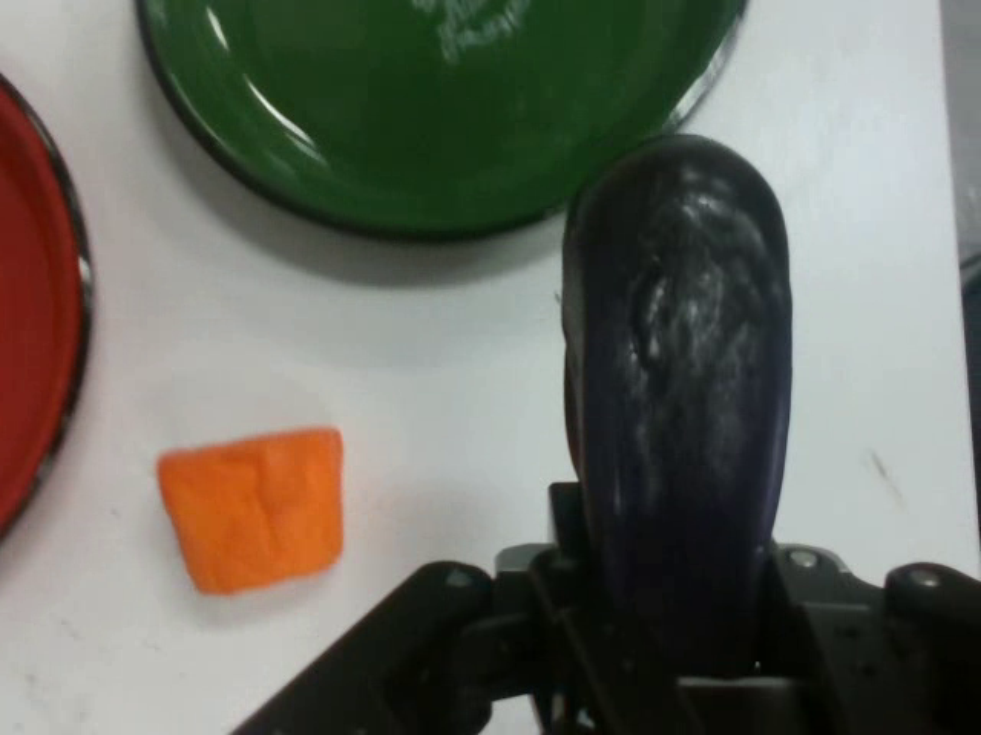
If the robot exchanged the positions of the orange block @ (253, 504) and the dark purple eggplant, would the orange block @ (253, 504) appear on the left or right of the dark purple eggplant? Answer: right
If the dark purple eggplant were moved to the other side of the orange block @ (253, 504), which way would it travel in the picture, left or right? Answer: left
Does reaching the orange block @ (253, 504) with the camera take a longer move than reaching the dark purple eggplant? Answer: yes
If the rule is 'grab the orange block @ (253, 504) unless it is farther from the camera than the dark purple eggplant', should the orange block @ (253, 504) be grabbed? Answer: no
